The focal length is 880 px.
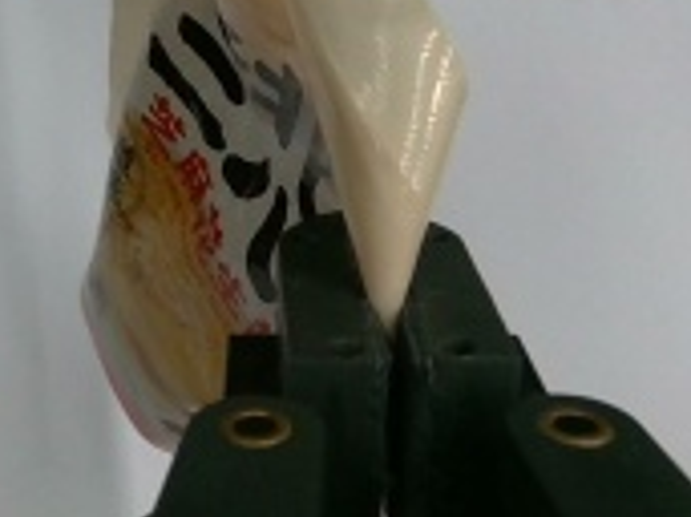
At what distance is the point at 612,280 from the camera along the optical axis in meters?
0.36

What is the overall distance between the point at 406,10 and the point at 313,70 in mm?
11

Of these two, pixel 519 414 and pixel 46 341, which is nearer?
pixel 519 414

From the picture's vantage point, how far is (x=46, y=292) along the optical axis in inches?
10.83

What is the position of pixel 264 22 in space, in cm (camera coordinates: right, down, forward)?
(-0.9, -2.6, 9.4)

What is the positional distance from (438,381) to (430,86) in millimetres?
30

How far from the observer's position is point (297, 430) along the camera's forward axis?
0.07 m

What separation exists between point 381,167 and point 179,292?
0.07 m

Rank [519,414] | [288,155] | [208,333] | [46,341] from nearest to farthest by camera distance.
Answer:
[519,414] < [288,155] < [208,333] < [46,341]

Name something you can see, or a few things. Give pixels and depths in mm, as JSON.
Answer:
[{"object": "pouch", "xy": [240, 171], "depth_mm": 119}]

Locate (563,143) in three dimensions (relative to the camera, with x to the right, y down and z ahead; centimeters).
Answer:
(9.2, -4.9, 37.8)

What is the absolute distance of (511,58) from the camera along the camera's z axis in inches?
15.05

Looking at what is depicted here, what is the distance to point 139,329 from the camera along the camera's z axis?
6.64 inches

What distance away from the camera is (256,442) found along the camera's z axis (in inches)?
2.71

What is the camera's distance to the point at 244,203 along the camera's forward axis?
0.12m

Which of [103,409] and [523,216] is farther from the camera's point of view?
[523,216]

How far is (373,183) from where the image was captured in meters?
0.09
